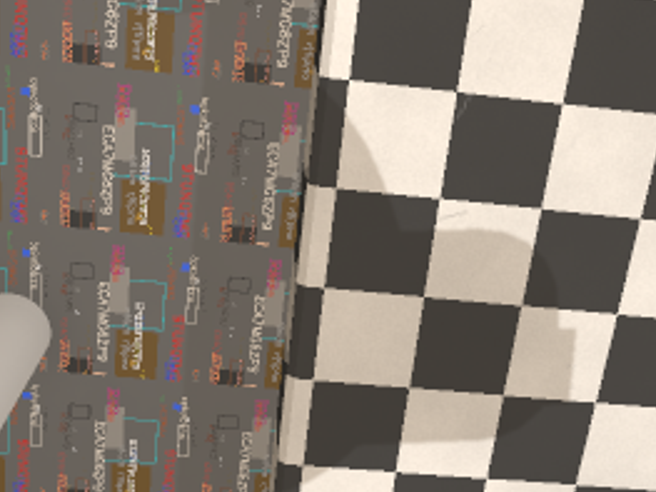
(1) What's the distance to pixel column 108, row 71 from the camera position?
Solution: 979 millimeters.
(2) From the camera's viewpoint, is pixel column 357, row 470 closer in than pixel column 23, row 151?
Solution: Yes.
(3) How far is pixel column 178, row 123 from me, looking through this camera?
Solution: 998 millimeters.
